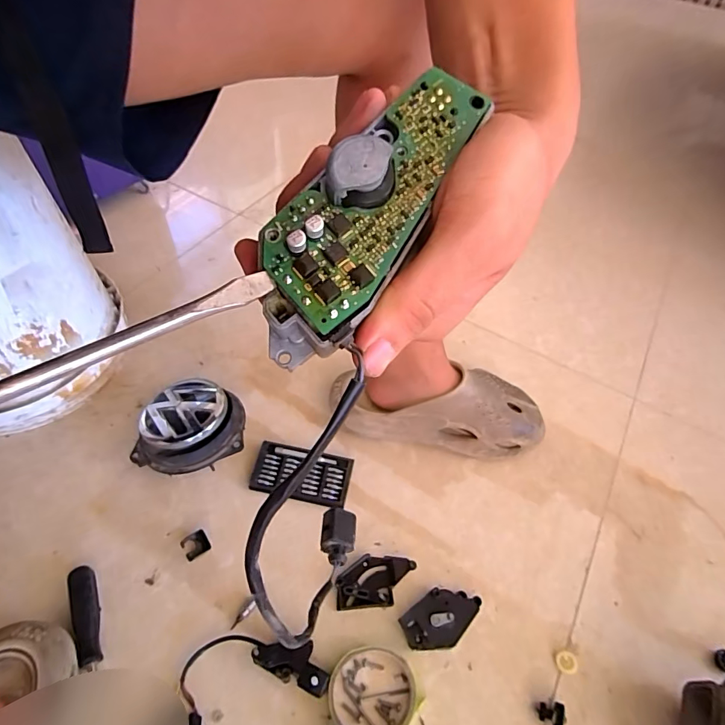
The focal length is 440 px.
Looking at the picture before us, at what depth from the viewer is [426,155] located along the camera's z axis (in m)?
0.157

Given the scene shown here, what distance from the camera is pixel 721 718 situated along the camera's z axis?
38.0 centimetres

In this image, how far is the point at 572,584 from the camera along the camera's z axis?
518 millimetres

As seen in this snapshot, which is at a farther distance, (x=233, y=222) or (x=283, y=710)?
(x=233, y=222)

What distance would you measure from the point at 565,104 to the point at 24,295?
0.553 meters

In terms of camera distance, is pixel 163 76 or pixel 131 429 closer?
pixel 163 76

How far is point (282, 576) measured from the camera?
1.642ft

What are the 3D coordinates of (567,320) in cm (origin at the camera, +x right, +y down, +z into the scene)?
(37.0, -7.5, 80.3)

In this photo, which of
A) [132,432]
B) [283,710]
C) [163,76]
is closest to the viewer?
[163,76]

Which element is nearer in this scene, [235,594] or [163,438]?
[235,594]

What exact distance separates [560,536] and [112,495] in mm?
565

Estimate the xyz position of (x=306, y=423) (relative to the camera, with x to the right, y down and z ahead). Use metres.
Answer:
(-0.080, 0.088, 0.624)

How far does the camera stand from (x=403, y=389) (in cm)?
55.8

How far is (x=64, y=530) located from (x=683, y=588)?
29.08 inches

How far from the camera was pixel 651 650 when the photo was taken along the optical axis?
480 mm

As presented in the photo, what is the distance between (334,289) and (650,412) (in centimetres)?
71.3

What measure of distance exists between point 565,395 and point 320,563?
449 millimetres

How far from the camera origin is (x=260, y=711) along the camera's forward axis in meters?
0.425

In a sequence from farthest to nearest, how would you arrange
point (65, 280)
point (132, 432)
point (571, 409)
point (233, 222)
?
1. point (233, 222)
2. point (571, 409)
3. point (132, 432)
4. point (65, 280)

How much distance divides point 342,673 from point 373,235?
47.2 centimetres

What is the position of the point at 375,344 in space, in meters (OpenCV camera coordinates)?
(0.004, -0.006, 0.150)

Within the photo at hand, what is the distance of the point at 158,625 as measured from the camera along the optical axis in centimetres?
46.6

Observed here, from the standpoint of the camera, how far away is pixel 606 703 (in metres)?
0.448
